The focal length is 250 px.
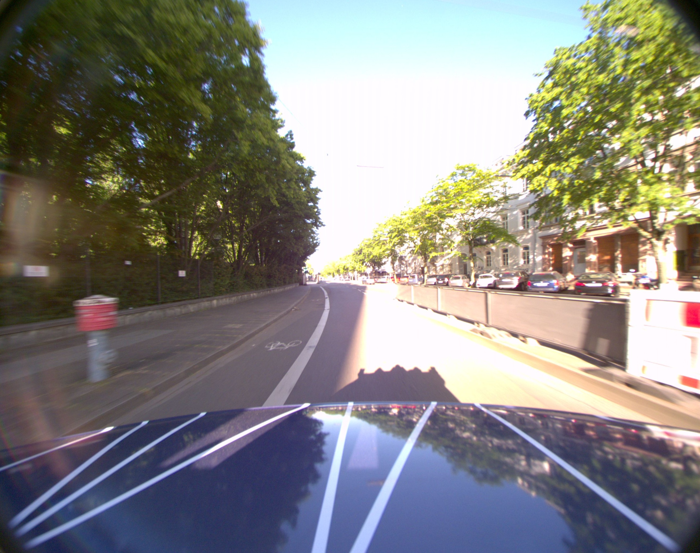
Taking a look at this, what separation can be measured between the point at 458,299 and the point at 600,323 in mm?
3637

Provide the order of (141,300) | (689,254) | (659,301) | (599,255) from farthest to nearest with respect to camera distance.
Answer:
(599,255) → (689,254) → (659,301) → (141,300)

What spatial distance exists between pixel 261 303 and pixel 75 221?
32.7 feet

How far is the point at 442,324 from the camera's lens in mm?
6929

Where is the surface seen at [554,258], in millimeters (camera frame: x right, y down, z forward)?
(18553, -1915, 22426)

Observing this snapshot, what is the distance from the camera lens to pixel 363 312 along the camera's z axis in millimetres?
11081

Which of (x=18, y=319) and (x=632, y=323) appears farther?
(x=18, y=319)

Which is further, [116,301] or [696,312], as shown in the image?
[696,312]

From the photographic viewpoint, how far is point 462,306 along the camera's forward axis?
22.6ft

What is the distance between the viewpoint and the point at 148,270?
990cm

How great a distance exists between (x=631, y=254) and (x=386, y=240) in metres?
31.8

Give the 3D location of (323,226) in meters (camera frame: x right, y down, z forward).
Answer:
(-2.19, -4.13, 19.45)

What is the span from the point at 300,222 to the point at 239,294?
666 cm

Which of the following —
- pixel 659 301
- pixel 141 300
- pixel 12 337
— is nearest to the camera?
pixel 12 337

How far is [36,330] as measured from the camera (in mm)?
5514

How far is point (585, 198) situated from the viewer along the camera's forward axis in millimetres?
13732

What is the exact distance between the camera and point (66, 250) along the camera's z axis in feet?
22.0

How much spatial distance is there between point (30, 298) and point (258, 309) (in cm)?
755

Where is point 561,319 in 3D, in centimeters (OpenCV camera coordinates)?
(334, 65, 392)

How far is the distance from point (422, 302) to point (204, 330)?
7688 mm

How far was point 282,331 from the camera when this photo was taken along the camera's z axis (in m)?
8.30

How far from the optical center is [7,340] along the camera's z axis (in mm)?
4958
